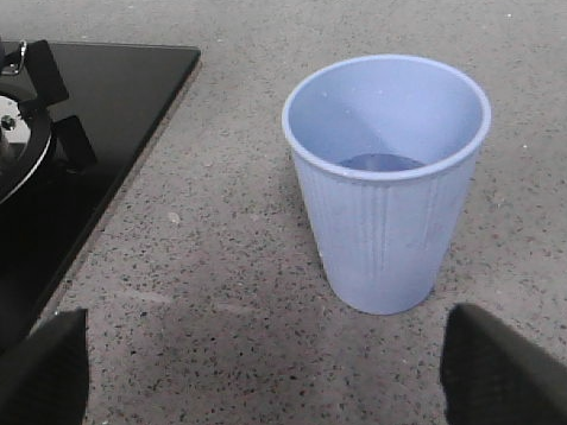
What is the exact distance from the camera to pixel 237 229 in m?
0.345

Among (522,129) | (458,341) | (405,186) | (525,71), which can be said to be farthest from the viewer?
(525,71)

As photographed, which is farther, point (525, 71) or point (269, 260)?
point (525, 71)

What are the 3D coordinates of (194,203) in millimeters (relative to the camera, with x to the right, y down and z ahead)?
(-56, -6, 364)

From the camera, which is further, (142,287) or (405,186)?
(142,287)

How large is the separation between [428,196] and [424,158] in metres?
0.064

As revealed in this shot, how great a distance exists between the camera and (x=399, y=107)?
0.902 ft

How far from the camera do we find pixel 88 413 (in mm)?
105

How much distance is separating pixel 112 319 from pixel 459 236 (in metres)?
0.193

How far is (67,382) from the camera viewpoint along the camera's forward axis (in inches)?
3.73

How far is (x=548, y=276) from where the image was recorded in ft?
0.988

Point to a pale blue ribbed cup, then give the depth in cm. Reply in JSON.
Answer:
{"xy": [388, 182], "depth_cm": 21.0}

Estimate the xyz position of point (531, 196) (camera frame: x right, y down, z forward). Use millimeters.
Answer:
(143, -9, 340)

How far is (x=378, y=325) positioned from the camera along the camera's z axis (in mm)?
290

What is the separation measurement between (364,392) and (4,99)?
1.146ft

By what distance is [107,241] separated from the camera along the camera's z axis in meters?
0.349

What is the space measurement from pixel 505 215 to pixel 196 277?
177mm

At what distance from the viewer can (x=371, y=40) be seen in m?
0.473
